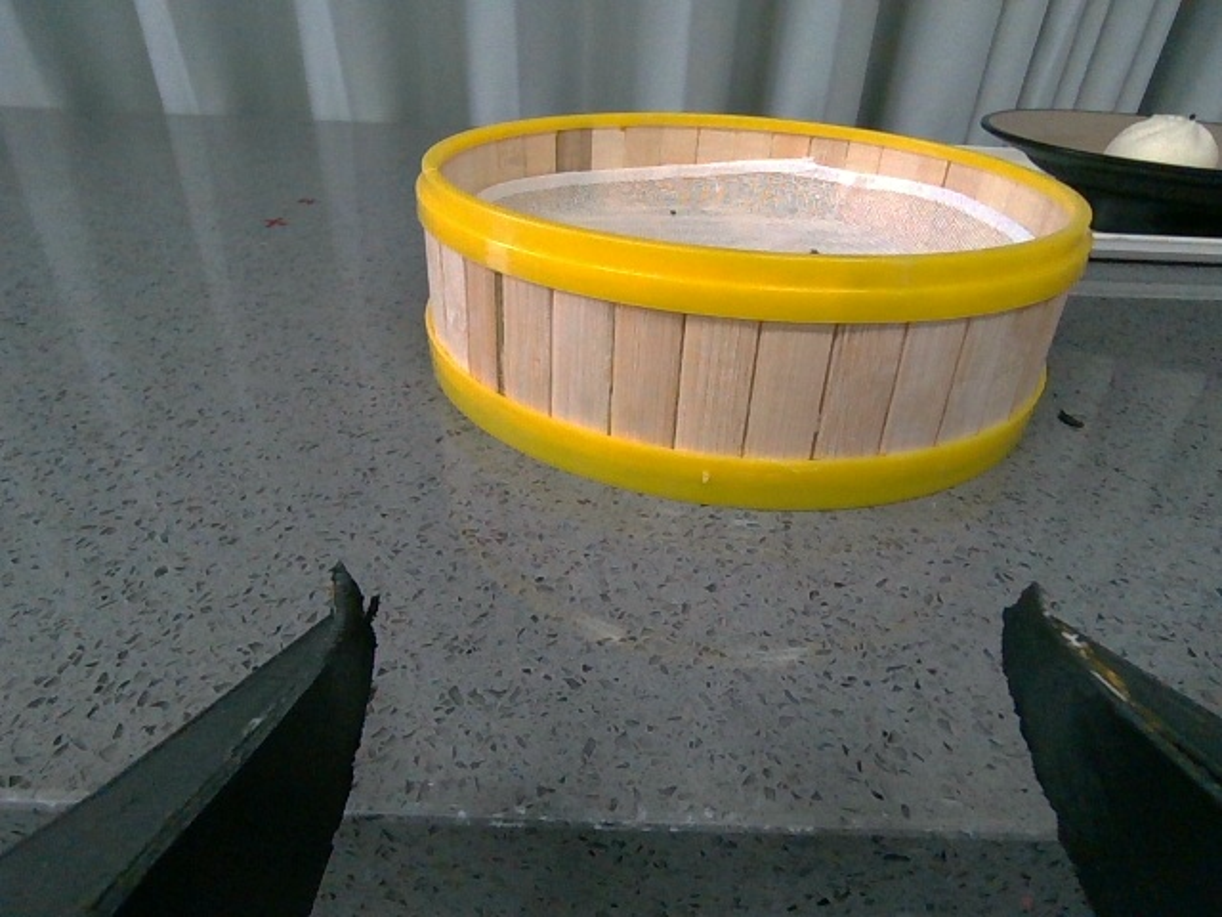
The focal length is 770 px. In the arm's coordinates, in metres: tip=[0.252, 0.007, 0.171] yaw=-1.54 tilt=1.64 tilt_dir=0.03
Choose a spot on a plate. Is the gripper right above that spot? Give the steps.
Plate: at (1138, 199)
Where the gripper would land: (657, 860)
Offset right in the picture ≈ 0.260 m
Offset up in the picture ≈ 0.321 m
Picture right, in the arm's axes = (cos(yaw), sin(yaw)) = (cos(-1.54), sin(-1.54)) = (0.031, -1.000)
Picture up, in the arm's axes = (-sin(yaw), cos(yaw)) = (1.000, 0.031)
Move = offset right × picture right + offset up × picture up = 0.260 × (0.031, -1.000) + 0.321 × (1.000, 0.031) = (0.329, -0.250) m
New position = tip + move = (0.252, 0.007) + (0.329, -0.250) = (0.581, -0.243) m
Length of the move = √(0.329² + (-0.250)²) = 0.413 m
Lined up (within 0.02 m)? 0.413 ≥ 0.02, so no
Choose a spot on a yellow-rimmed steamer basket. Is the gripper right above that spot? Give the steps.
Yellow-rimmed steamer basket: at (701, 373)
Where the gripper would land: (657, 860)
Offset right in the picture ≈ 0.014 m
Offset up in the picture ≈ 0.094 m
Picture right, in the arm's axes = (cos(yaw), sin(yaw)) = (cos(-1.54), sin(-1.54)) = (0.031, -1.000)
Picture up, in the arm's axes = (-sin(yaw), cos(yaw)) = (1.000, 0.031)
Move = offset right × picture right + offset up × picture up = 0.014 × (0.031, -1.000) + 0.094 × (1.000, 0.031) = (0.094, -0.011) m
New position = tip + move = (0.252, 0.007) + (0.094, -0.011) = (0.346, -0.004) m
Length of the move = √(0.094² + (-0.011)²) = 0.095 m
Lined up (within 0.02 m)? 0.095 ≥ 0.02, so no
